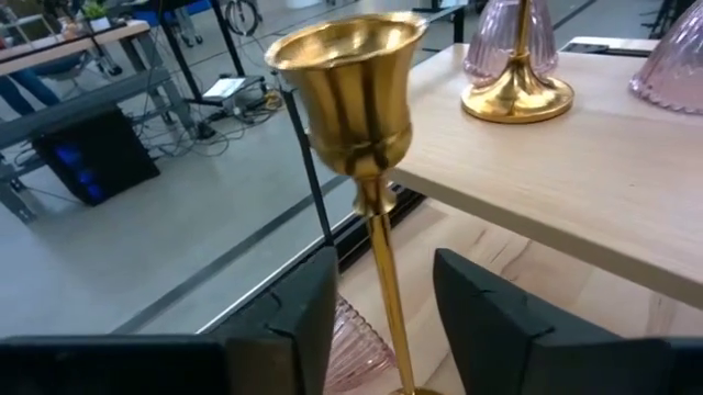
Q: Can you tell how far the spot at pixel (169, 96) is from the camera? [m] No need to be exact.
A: Depth: 2.53 meters.
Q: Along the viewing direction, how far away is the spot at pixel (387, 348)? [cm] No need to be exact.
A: The camera is 23 centimeters from the spot at pixel (387, 348).
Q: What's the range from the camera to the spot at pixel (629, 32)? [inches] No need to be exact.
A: I'd estimate 109 inches.
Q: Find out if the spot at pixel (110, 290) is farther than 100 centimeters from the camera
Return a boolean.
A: true
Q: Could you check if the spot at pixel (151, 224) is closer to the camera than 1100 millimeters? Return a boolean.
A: false
